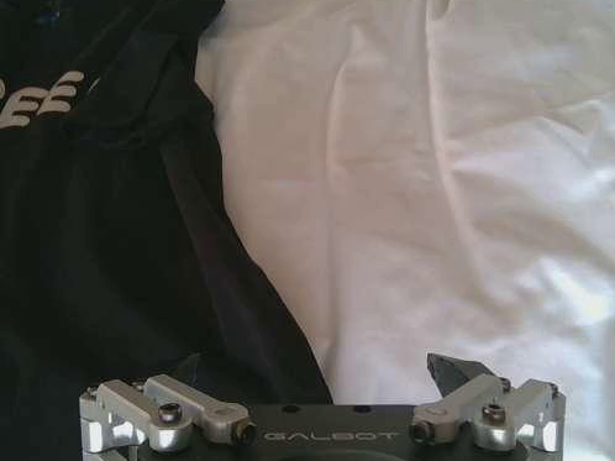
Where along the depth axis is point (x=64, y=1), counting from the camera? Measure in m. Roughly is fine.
0.51 meters
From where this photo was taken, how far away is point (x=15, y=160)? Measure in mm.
365 millimeters
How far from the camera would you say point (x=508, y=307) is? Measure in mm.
261 millimeters
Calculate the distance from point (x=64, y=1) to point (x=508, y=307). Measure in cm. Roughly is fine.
52 centimeters
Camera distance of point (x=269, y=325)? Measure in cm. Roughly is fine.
25 centimeters
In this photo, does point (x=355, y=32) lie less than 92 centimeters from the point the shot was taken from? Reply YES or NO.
YES
